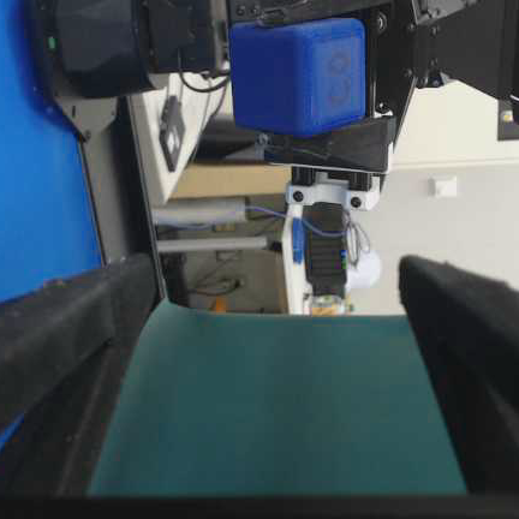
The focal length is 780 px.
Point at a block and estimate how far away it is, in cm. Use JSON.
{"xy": [300, 76], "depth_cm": 28.3}
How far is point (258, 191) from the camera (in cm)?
327.6
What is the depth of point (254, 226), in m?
3.407
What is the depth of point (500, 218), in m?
3.299
